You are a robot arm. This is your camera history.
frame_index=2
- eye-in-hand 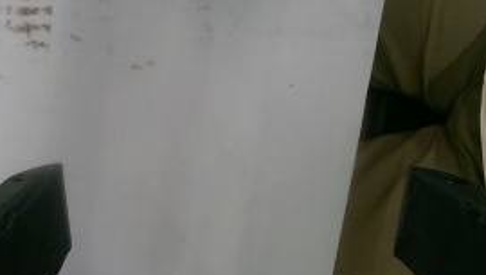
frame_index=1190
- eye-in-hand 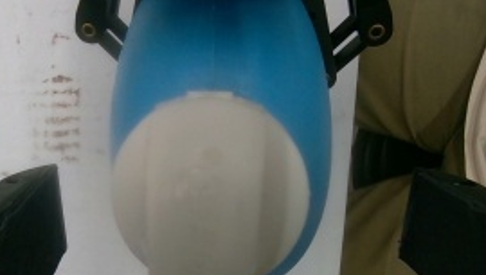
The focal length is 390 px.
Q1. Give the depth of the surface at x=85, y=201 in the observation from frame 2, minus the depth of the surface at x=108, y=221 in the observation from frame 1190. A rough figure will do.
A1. -5 cm

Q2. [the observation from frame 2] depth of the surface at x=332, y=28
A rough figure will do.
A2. ~28 cm

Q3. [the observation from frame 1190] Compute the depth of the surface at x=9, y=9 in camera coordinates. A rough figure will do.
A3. ~30 cm

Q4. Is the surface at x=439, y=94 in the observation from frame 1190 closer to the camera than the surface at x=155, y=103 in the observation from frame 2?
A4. No

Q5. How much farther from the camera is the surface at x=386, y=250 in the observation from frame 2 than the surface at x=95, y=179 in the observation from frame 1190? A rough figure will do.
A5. 9 cm

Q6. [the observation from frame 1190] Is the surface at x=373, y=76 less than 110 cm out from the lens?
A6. Yes

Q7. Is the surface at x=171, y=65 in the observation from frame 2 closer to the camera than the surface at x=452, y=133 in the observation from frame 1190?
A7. Yes

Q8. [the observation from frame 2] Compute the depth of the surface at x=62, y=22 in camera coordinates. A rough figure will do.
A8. ~25 cm

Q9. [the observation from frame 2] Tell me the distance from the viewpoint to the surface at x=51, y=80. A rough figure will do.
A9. ~25 cm

